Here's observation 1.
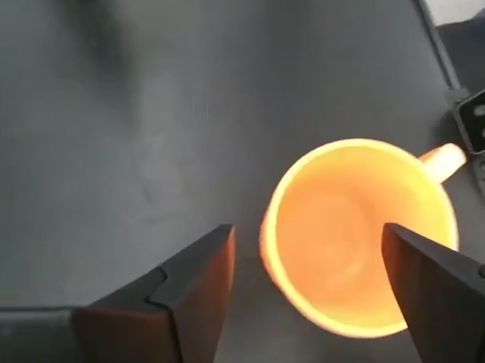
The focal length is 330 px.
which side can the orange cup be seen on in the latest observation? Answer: right
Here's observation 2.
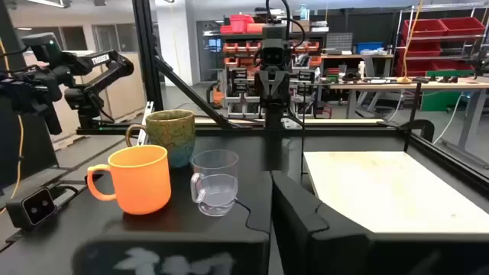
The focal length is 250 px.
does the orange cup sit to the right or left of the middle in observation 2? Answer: left
